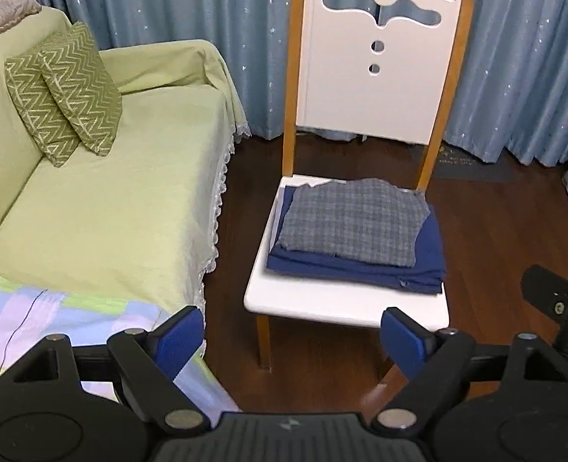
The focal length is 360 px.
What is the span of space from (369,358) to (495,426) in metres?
1.054

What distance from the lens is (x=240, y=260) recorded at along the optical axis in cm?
126.0

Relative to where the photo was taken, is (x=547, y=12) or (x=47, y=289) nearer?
(x=47, y=289)

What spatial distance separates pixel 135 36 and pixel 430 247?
1.392 metres

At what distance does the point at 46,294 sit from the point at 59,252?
0.152 metres

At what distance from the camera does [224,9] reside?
118.0 centimetres

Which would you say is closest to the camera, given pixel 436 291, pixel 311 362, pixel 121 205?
pixel 436 291

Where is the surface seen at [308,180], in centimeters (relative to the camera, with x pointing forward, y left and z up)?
(88.8, -6.1, 12.5)

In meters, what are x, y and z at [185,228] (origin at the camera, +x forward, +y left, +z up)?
(0.859, 0.238, 0.006)

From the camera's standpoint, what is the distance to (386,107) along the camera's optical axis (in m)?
0.767

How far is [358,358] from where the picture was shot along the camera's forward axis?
1.022m

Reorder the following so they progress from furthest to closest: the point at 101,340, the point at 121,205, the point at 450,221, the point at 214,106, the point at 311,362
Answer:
the point at 450,221 → the point at 214,106 → the point at 311,362 → the point at 121,205 → the point at 101,340

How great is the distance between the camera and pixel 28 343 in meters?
0.541

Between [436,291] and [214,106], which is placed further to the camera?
[214,106]

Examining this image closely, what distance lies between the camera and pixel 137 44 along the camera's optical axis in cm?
131.0

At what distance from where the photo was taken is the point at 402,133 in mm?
805

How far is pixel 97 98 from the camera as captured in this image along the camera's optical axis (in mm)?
942

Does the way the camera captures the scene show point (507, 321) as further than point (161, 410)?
Yes

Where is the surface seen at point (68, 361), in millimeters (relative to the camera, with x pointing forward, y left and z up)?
(76, 55, -33)

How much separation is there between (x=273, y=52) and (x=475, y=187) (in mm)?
1121

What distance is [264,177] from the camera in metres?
1.541

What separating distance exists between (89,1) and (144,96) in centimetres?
51.9

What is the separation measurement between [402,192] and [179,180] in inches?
22.04
